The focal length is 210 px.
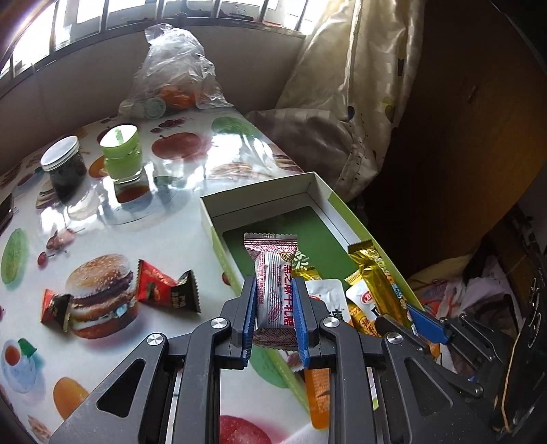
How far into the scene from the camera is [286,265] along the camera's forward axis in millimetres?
120

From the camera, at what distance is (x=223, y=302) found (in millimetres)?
174

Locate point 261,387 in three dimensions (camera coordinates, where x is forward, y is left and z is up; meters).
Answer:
(0.136, 0.008, -0.129)

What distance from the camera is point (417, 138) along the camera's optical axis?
593 millimetres

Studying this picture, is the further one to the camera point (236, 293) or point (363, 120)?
point (363, 120)

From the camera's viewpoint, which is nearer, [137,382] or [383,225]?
[137,382]

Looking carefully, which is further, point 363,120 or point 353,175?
point 353,175

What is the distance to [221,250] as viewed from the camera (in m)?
0.17

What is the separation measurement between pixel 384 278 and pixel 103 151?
0.32m

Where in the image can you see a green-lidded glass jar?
[121, 154]

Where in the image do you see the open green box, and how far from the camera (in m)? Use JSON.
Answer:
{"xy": [259, 196], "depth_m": 0.236}

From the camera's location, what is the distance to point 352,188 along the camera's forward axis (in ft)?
1.81

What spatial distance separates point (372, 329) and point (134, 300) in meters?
0.21

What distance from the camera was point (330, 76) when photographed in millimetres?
503

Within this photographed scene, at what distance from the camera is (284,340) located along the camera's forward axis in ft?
0.33

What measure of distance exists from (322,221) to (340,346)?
0.20m

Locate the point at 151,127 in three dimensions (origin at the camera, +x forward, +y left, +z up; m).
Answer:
(0.311, 0.222, 0.189)

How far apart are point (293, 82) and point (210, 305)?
0.63 metres

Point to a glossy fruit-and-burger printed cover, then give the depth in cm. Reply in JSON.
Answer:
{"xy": [102, 239], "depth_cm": 17.4}

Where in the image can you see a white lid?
(59, 151)

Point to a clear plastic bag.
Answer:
(177,72)

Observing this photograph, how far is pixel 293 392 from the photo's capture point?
0.13 metres

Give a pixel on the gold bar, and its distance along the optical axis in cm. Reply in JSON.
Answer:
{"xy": [379, 276], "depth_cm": 14.4}
